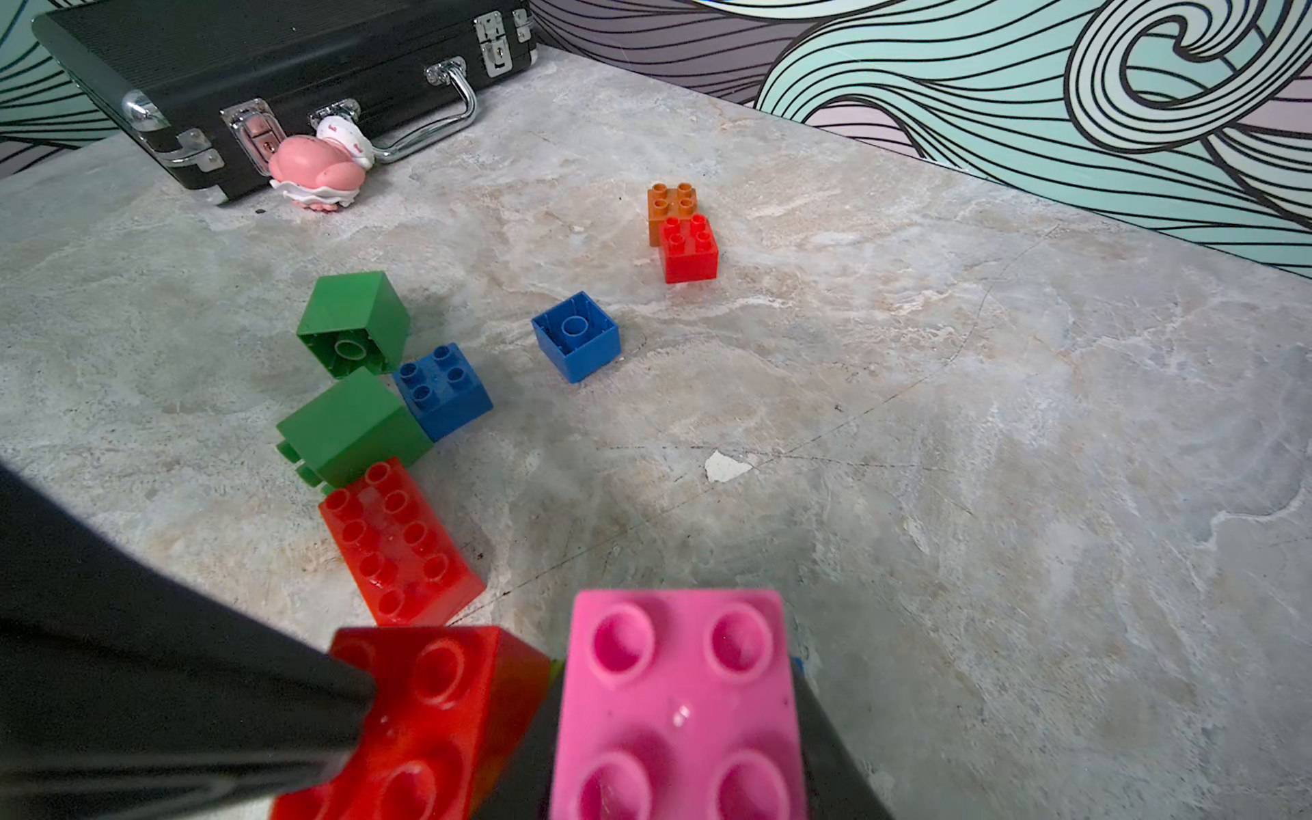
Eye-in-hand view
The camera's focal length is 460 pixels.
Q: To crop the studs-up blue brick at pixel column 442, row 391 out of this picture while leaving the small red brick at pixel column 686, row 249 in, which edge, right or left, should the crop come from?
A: Left.
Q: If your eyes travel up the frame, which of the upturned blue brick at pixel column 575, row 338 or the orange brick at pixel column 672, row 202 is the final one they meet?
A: The orange brick.
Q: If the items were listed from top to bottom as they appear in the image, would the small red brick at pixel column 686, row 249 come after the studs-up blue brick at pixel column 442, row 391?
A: No.
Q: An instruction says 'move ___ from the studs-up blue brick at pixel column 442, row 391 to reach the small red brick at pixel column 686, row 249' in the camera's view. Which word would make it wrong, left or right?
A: Left.
